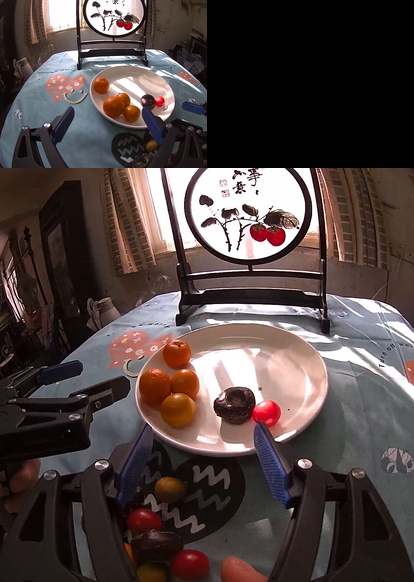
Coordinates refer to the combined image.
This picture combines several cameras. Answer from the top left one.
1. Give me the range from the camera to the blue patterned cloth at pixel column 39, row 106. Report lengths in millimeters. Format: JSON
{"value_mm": 213}
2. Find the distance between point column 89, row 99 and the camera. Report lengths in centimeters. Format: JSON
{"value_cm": 25.4}
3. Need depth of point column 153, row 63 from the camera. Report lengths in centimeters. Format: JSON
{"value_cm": 43.2}
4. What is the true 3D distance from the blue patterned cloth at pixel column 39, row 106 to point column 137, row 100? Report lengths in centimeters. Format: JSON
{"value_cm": 29.2}
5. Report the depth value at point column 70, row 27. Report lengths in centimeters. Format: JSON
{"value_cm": 82.3}
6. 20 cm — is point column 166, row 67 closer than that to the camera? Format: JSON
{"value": false}
